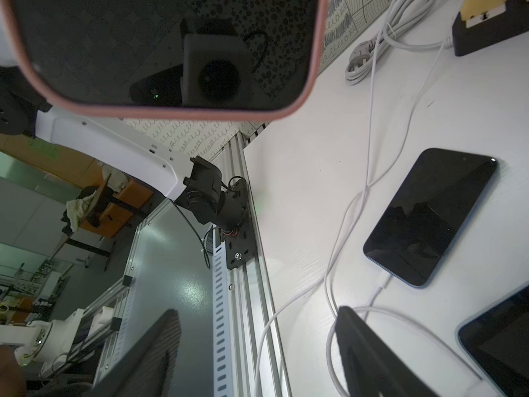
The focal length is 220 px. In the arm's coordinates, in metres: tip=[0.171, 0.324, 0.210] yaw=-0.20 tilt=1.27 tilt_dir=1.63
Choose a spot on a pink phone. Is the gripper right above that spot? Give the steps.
Pink phone: pixel (132, 79)
Going straight down, the gripper lands at: (391, 366)
Gap right in the picture ≈ 0.027 m (measured in the arm's xy plane; from this camera angle, the point appears left of the landing spot)
Gap up in the picture ≈ 0.031 m
Picture right, in the arm's axes = (cos(yaw), sin(yaw)) = (cos(-0.20), sin(-0.20)) = (0.980, -0.199)
Picture up, in the arm's axes = (-sin(yaw), cos(yaw)) = (0.199, 0.980)
Move = gap right × picture right + gap up × picture up = 0.027 × (0.980, -0.199) + 0.031 × (0.199, 0.980) = (0.033, 0.025) m
Target = tip + move = (0.171, 0.324) + (0.033, 0.025) = (0.204, 0.349) m
Distance to move = √(0.033² + 0.025²) = 0.041 m
Lined up (within 0.02 m)? 0.041 ≥ 0.02, so no
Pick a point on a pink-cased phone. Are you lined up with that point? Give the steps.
Pink-cased phone: pixel (97, 110)
Going straight down, the gripper lands at: (391, 366)
Gap right in the picture ≈ 0.016 m (measured in the arm's xy plane; from this camera angle, the point appears left of the landing spot)
Gap up in the picture ≈ 0.028 m
Picture right, in the arm's axes = (cos(yaw), sin(yaw)) = (cos(-0.20), sin(-0.20)) = (0.980, -0.199)
Picture up, in the arm's axes = (-sin(yaw), cos(yaw)) = (0.199, 0.980)
Move = gap right × picture right + gap up × picture up = 0.016 × (0.980, -0.199) + 0.028 × (0.199, 0.980) = (0.021, 0.024) m
Target = tip + move = (0.171, 0.324) + (0.021, 0.024) = (0.192, 0.348) m
Distance to move = √(0.021² + 0.024²) = 0.032 m
Lined up (within 0.02 m)? 0.032 ≥ 0.02, so no
